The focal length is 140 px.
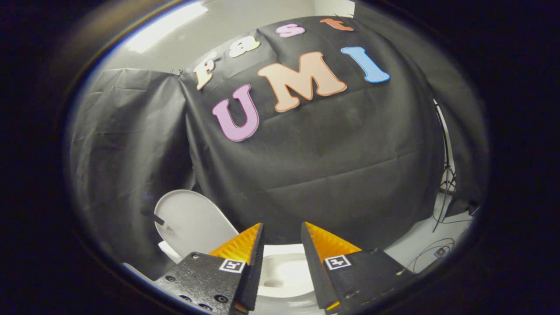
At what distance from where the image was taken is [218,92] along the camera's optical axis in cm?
72.3

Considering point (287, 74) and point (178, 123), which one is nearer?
point (287, 74)

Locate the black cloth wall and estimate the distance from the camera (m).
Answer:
(315, 166), 0.597 m

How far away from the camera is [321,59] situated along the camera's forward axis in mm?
516

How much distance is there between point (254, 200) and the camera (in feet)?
2.327

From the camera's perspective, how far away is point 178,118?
709mm

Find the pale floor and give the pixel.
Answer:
(415, 243)

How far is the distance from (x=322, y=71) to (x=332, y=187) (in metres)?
0.627

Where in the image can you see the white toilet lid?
(190, 221)

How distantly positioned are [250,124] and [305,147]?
0.309 meters

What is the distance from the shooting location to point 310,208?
2.036 ft

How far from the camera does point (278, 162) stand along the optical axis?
64.6cm

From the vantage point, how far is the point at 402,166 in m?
0.472

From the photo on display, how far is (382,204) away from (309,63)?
0.873 meters

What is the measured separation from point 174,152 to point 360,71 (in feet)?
3.707

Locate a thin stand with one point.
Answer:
(449, 175)

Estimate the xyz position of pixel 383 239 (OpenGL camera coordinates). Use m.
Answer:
(0.564, -0.511, -0.509)

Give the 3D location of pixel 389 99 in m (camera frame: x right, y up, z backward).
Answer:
(0.488, 0.322, -0.453)

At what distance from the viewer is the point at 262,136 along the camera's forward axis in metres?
0.659

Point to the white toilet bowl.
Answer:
(284, 271)

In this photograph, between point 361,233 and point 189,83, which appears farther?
point 189,83
